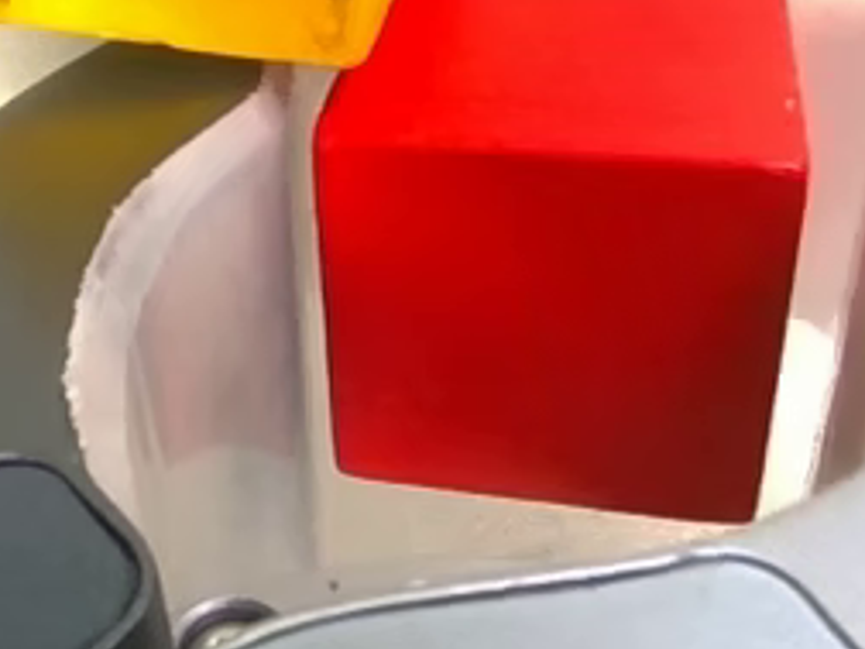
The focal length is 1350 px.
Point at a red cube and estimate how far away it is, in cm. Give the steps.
Location: (564, 163)
Edges: (316, 212), (799, 246)
Size in the image = √((799 − 316)² + (246 − 212)²) = 484 px
True size ≈ 3.9 cm
Distance = focal length × true size ÷ size in the image = 1350 × 3.9 ÷ 484 = 10.9 cm
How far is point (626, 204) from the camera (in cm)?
10.6
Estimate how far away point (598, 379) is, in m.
0.12
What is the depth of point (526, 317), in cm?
11.4
